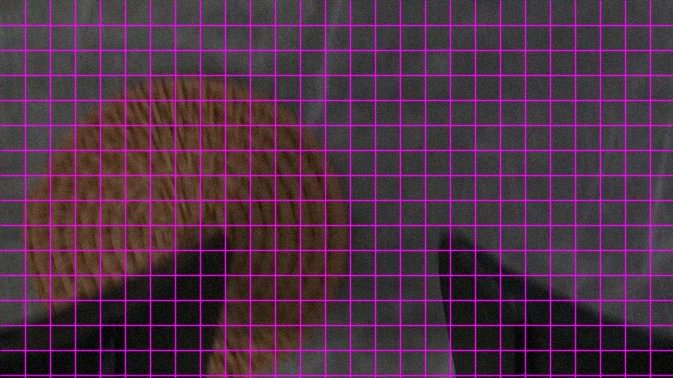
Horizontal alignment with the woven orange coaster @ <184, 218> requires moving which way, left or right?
left
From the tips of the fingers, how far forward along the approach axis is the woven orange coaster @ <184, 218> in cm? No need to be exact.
about 1 cm
